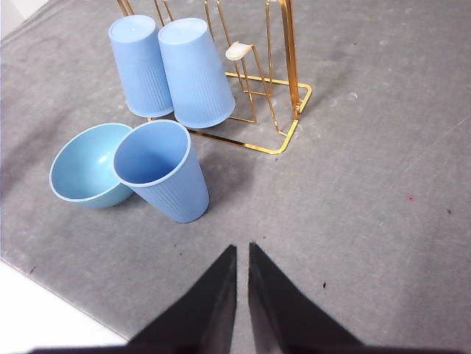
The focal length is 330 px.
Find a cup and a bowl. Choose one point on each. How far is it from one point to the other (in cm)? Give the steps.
Cup: at (156, 162), depth ≈ 37.9 cm
Bowl: at (82, 177), depth ≈ 45.1 cm
Gap across the image ≈ 11.9 cm
Depth gap = 45.1 − 37.9 = 7.2 cm
Distance = √(gap across the image² + depth gap²) = √(11.9² + 7.2²) = 13.9 cm
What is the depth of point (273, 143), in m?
0.441
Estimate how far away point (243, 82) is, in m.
0.521
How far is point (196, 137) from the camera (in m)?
0.478
